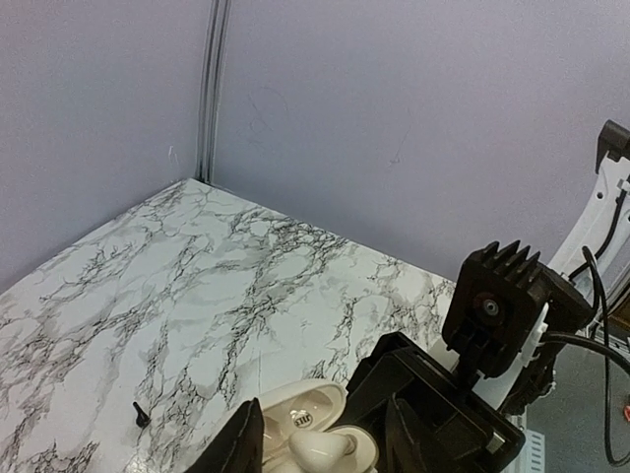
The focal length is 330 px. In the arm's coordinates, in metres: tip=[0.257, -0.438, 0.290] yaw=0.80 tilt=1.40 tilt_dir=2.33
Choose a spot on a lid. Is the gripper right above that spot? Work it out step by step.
Lid: pixel (309, 404)
Going straight down, the gripper lands at: (319, 425)
Offset right in the image ≈ -0.003 m
Offset up in the image ≈ 0.009 m
Image right, in the arm's axes = (cos(yaw), sin(yaw)) = (cos(0.80), sin(0.80)) = (0.697, 0.717)
Image up, in the arm's axes = (-sin(yaw), cos(yaw)) = (-0.717, 0.697)
Move = offset right × image right + offset up × image up = -0.003 × (0.697, 0.717) + 0.009 × (-0.717, 0.697) = (-0.009, 0.004) m
New position = tip + move = (0.257, -0.438) + (-0.009, 0.004) = (0.248, -0.434) m
Distance to move = √((-0.009)² + 0.004²) = 0.010 m
Lined up (within 0.02 m)? 0.010 < 0.02, so yes
